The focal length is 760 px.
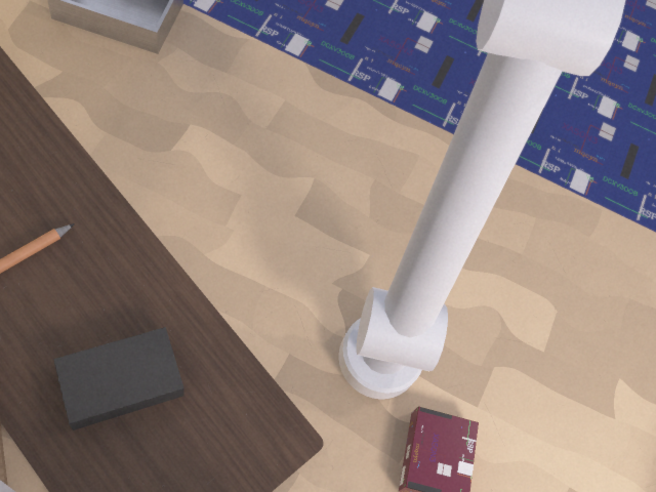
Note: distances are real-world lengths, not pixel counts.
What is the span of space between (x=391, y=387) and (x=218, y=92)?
1.511 ft

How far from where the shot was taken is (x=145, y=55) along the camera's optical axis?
1035 mm

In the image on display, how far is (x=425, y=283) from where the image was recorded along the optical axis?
2.339ft

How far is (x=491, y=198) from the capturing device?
64.0 centimetres

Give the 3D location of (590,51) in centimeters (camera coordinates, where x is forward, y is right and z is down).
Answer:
(52.4, 17.9, -13.2)

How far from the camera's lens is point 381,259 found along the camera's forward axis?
3.148ft

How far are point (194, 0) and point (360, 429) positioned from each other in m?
1.618

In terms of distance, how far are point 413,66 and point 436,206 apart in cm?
158.8

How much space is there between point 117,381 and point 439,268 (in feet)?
1.190

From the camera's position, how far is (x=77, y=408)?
30.87 inches

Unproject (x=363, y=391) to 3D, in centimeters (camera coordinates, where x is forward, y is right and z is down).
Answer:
(86.5, 4.0, 16.4)

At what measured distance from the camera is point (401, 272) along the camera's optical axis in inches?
28.79

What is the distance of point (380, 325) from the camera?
0.768 metres

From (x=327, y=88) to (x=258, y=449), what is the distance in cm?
50.4

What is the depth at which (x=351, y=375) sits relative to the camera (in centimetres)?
85.8

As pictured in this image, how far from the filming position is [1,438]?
2.581 feet

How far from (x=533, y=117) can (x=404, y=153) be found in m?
0.457

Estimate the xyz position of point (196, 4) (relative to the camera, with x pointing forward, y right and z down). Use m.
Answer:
(2.136, -0.370, -0.678)
